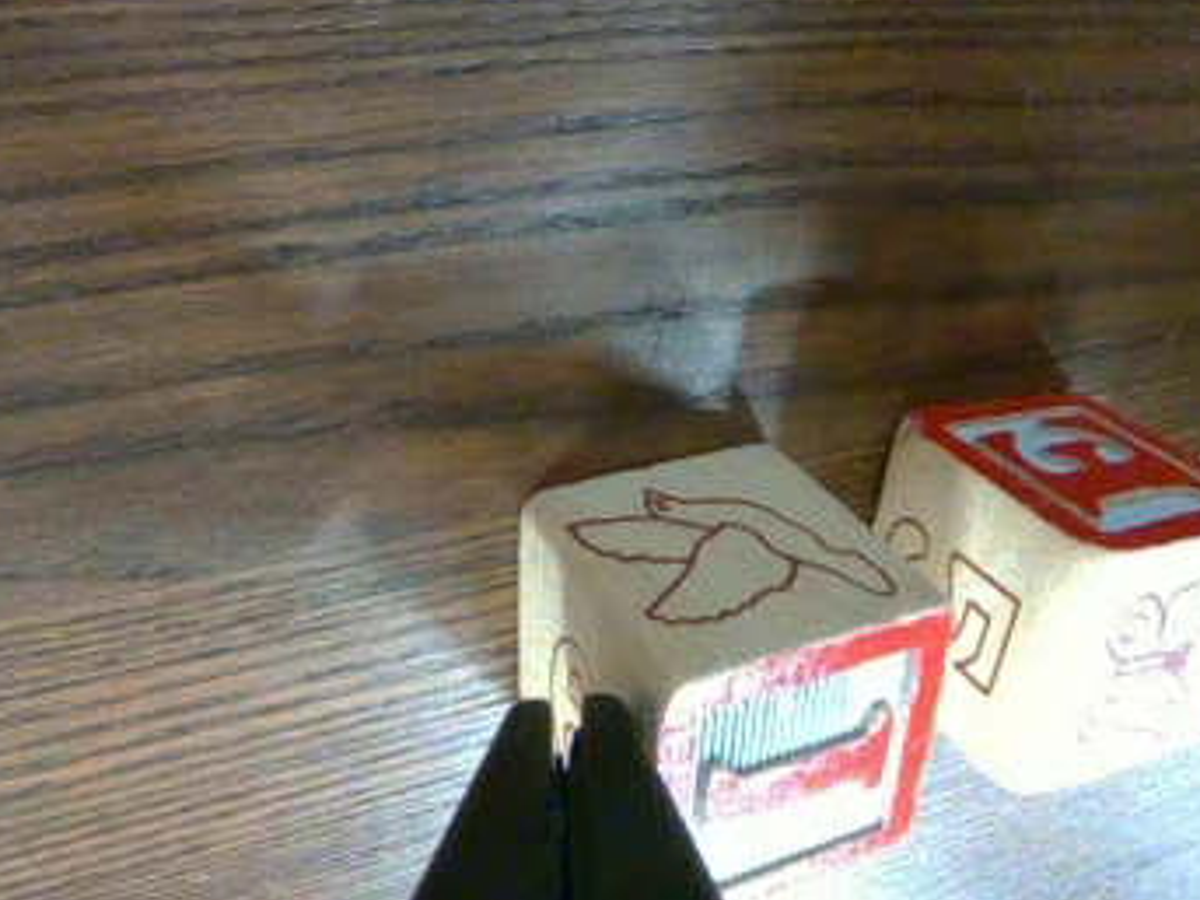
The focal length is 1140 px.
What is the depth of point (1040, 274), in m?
0.132
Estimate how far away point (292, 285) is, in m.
0.096
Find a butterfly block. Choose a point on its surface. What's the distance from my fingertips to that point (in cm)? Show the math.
Where the fingertips would meet: pixel (566, 759), depth ~ 9.5 cm
Butterfly block: pixel (725, 604), depth ~ 9.8 cm
Forward = object depth - fingertip depth = 9.8 - 9.5 = 0.3 cm
Right of the fingertips ~ 1.4 cm
Down from the fingertips ~ -1.3 cm
Distance = sqrt(forward**2 + right**2 + down**2) = sqrt(0.3**2 + 1.4**2 + (-1.3)**2) = 1.9 cm
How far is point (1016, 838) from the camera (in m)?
0.182
